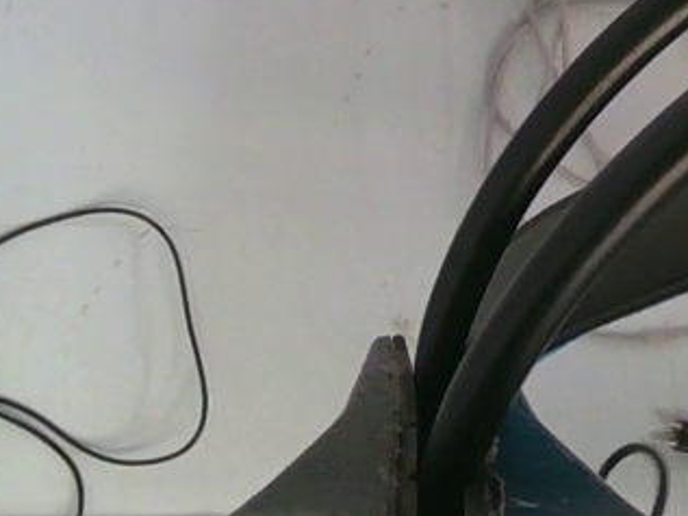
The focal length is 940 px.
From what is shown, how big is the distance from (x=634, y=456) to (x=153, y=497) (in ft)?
0.868

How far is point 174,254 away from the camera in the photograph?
470 millimetres

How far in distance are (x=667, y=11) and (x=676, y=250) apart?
26 mm

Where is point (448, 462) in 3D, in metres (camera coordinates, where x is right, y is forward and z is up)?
(0.011, 0.093, -0.020)

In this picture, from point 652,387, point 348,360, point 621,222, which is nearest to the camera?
point 621,222

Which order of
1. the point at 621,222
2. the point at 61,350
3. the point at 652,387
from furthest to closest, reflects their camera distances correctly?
the point at 652,387, the point at 61,350, the point at 621,222

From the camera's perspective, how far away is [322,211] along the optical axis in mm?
496

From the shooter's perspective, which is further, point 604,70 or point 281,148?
point 281,148

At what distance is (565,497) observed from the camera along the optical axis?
84mm

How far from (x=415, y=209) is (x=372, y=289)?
0.052 m

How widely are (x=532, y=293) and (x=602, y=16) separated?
523mm

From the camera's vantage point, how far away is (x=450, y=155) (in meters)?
0.521

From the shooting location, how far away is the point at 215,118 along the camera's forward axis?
489 millimetres

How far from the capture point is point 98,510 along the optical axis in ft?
1.449

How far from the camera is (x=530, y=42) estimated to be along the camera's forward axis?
0.548 meters

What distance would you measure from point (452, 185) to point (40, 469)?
25.1 cm

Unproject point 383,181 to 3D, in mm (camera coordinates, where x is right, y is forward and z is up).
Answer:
(23, 508, 42)

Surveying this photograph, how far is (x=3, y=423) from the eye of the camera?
43.8 cm

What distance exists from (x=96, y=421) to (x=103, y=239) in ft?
0.282

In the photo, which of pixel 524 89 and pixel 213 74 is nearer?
pixel 213 74

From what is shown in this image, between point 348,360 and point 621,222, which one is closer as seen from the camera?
point 621,222

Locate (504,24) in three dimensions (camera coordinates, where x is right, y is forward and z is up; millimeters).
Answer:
(96, 546, 139)

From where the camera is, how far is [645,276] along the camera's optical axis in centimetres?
10.1
